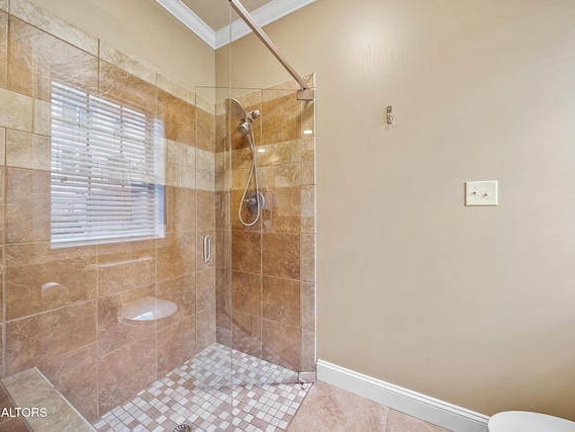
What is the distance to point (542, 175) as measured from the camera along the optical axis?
104cm

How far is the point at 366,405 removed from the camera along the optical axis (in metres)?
1.33

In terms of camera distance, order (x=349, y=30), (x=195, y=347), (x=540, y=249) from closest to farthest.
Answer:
1. (x=540, y=249)
2. (x=349, y=30)
3. (x=195, y=347)

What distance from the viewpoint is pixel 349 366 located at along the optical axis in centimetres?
144

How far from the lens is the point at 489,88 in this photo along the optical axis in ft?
3.65

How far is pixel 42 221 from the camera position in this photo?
39.0 inches

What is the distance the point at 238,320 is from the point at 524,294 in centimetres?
163

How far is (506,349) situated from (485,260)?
16.1 inches

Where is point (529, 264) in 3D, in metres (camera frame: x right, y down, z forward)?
(1.06, 0.21, 1.07)

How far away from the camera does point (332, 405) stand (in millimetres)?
1317

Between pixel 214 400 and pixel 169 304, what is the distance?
63cm

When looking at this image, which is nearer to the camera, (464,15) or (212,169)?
(464,15)

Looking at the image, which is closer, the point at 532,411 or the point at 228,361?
the point at 532,411

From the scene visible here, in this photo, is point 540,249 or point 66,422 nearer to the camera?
point 66,422

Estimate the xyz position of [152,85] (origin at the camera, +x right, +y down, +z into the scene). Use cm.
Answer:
(-84, -81, 141)

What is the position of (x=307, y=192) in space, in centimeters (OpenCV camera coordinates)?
(13, -15, 153)

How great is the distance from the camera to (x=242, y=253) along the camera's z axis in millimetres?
1724

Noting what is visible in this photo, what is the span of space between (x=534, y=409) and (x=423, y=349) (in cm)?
44

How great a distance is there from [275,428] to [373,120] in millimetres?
1692

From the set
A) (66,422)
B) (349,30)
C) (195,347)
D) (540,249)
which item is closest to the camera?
(66,422)

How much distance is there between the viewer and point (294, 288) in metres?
1.57

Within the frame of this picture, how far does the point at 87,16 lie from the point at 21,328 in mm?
1474

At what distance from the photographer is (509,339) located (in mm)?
1105
